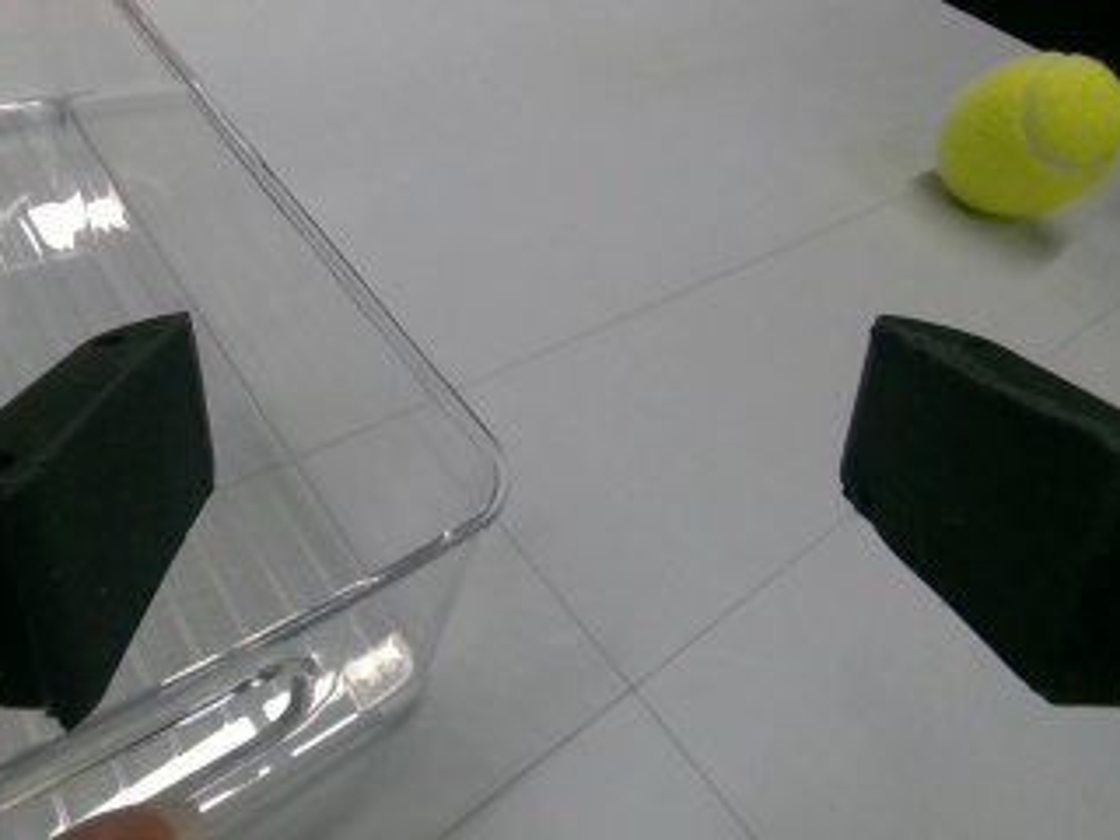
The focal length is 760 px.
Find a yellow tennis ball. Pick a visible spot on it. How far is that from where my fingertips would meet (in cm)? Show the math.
Where the fingertips would meet: at (513, 387), depth ~ 10.8 cm
Yellow tennis ball: at (1034, 131), depth ~ 29.9 cm
Forward = object depth - fingertip depth = 29.9 - 10.8 = 19.1 cm
Right of the fingertips ~ 21.5 cm
Down from the fingertips ~ -11.0 cm
Straight-line distance = sqrt(forward**2 + right**2 + down**2) = sqrt(19.1**2 + 21.5**2 + (-11.0)**2) = 30.8 cm
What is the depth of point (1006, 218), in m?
0.351
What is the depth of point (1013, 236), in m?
0.341
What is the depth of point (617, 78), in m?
0.366
